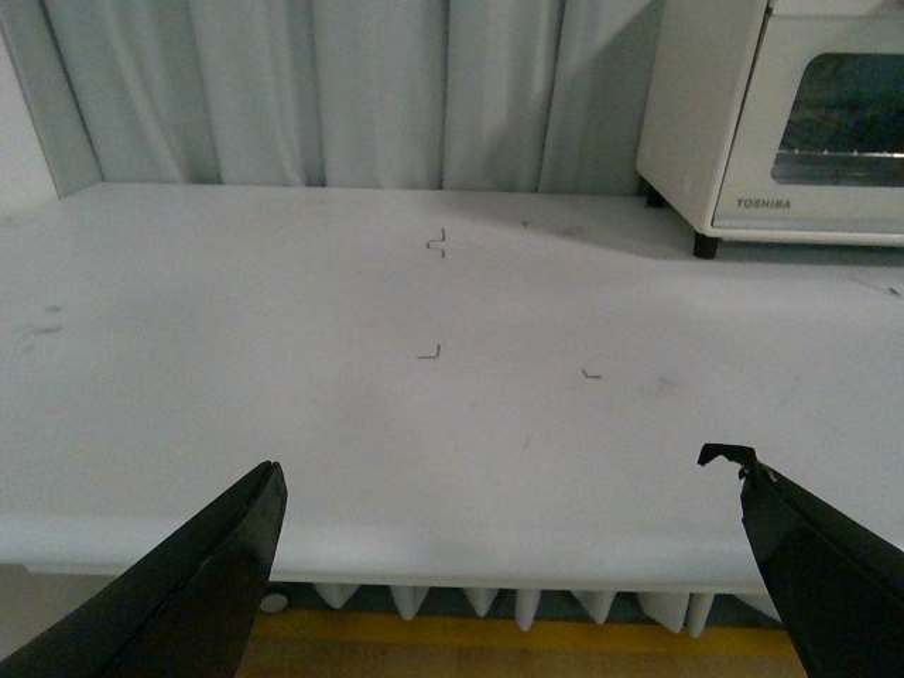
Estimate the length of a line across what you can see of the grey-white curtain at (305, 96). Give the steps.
Real size ≈ 62.4 cm
Endpoints: (76, 96), (644, 96)
Size in the image = 644 - 76 = 568 px
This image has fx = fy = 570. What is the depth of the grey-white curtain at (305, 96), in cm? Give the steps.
Distance from the camera = focal length · real size / size in the image = 570 · 62.4 / 568 = 62.6 cm
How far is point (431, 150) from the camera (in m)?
0.650
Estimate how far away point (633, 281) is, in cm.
47.6
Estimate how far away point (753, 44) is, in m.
0.399
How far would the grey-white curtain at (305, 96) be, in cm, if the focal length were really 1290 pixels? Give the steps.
Distance from the camera = focal length · real size / size in the image = 1290 · 62.4 / 568 = 141.7 cm
